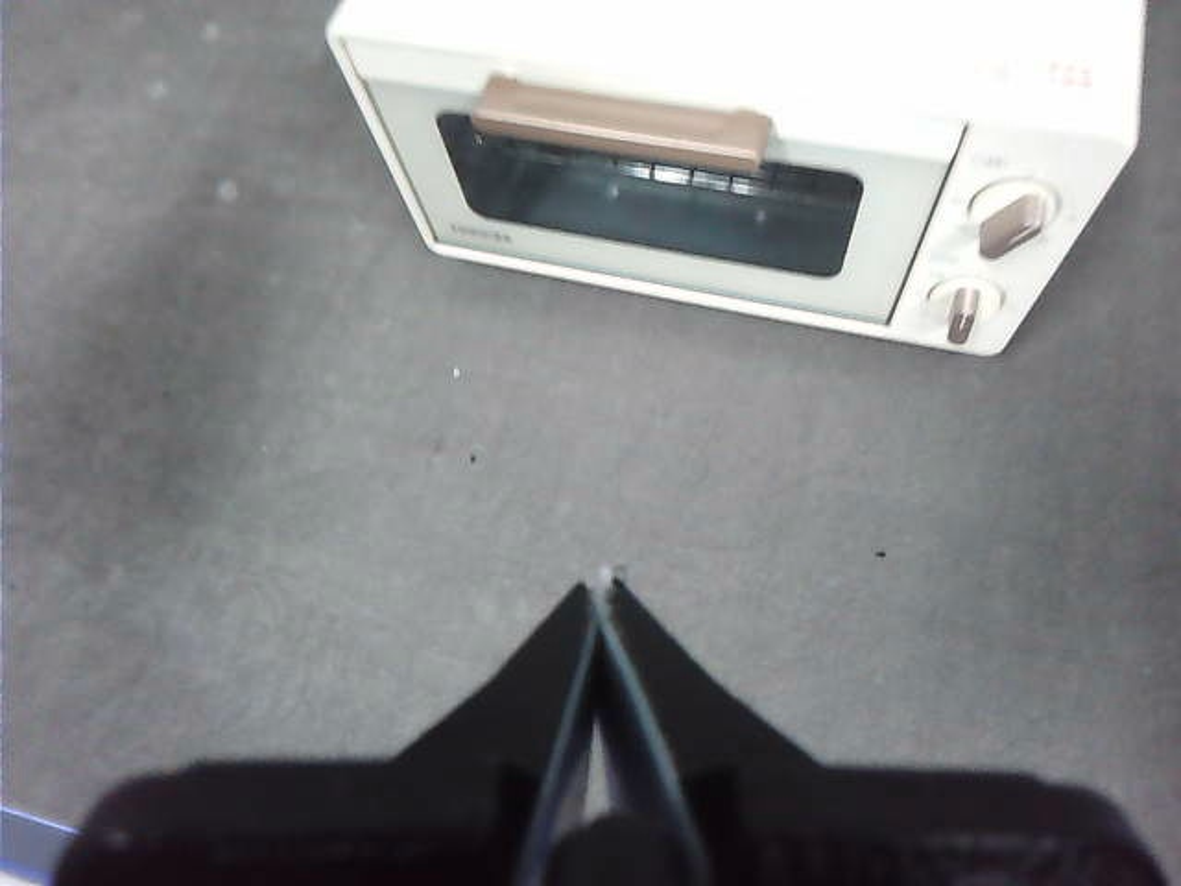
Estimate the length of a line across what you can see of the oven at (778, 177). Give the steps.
Physical size ≈ 36.0 cm
Opposite edges: (395, 177), (1113, 177)
Apparent size = 1113 - 395 = 718 px
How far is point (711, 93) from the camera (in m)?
0.363
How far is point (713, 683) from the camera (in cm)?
9.4
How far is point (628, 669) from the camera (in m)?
0.099
